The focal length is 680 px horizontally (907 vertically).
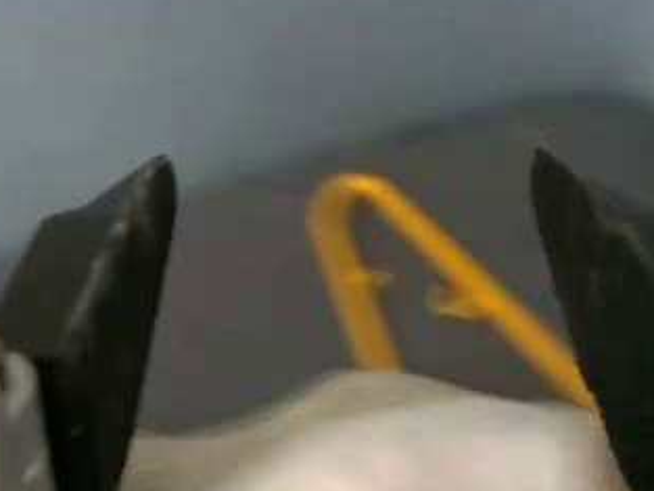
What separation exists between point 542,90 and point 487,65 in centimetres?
4.8

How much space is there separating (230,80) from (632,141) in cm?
28.9

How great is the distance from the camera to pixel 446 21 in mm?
486

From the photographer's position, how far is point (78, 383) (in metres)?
0.090

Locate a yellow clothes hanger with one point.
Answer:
[360, 306]

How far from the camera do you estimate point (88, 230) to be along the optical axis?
109mm

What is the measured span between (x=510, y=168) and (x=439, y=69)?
7.7 centimetres

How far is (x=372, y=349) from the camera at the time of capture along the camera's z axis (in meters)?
0.433

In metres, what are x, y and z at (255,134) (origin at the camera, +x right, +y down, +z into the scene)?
(-0.057, -0.066, 0.537)

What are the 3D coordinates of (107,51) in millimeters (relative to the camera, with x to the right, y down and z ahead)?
(-164, -109, 496)

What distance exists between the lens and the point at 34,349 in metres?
0.089

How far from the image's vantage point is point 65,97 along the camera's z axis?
0.518 meters

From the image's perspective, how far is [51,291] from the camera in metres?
0.098

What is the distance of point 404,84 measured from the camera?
51.5 centimetres

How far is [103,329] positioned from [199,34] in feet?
1.362
